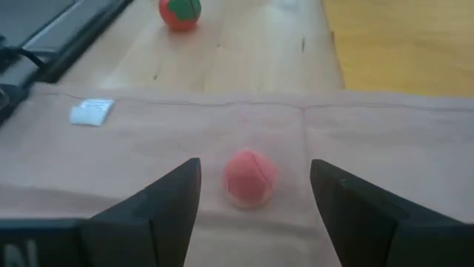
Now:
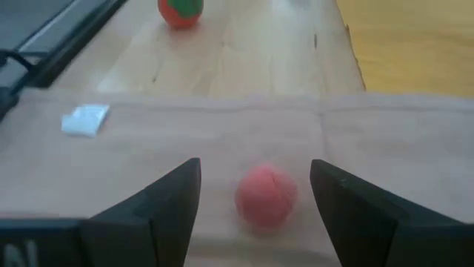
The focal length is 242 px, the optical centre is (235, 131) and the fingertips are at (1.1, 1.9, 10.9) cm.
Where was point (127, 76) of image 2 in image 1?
[130, 73]
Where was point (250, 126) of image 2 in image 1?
[239, 118]
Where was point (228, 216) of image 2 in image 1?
[216, 193]
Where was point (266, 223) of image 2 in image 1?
[250, 198]
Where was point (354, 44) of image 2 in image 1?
[337, 47]
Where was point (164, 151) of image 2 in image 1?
[162, 140]
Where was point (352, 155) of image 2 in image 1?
[328, 145]
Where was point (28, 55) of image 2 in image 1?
[38, 54]
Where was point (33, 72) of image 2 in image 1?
[43, 68]
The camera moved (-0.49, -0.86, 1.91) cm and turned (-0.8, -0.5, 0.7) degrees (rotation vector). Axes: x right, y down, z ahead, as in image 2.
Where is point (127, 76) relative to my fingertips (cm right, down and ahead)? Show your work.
In image 1: (130, 73)
Lens distortion: small
Without the rotation = (130, 73) rotated by (0.8, 0.5, -0.7) degrees = (131, 71)
Parallax in y = 71 - 76 = -5 px, too small to triangulate
Estimated depth ~ 20.5 cm
Right of the camera = (x - centre x) * depth / focal length = (127 - 235) * 20.5 / 242 = -9.1 cm
Down from the camera = (y - centre y) * depth / focal length = (76 - 131) * 20.5 / 242 = -4.7 cm
Offset = (right, down, depth) - fingertips = (-9.1, -4.7, 20.5) - (1.1, 1.9, 10.9) = (-10.2, -6.6, 9.6) cm
Would the fingertips close on that exact spot? no
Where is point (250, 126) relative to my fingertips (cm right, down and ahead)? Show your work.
In image 1: (239, 118)
Lens distortion: small, but the parallax is too slight for a reliable depth
Estimated depth ~ 16.5 cm
Right of the camera = (x - centre x) * depth / focal length = (250 - 235) * 16.5 / 242 = 1.0 cm
Down from the camera = (y - centre y) * depth / focal length = (126 - 131) * 16.5 / 242 = -0.3 cm
Offset = (right, down, depth) - fingertips = (1.0, -0.3, 16.5) - (1.1, 1.9, 10.9) = (-0.1, -2.2, 5.6) cm
Would the fingertips close on that exact spot? no
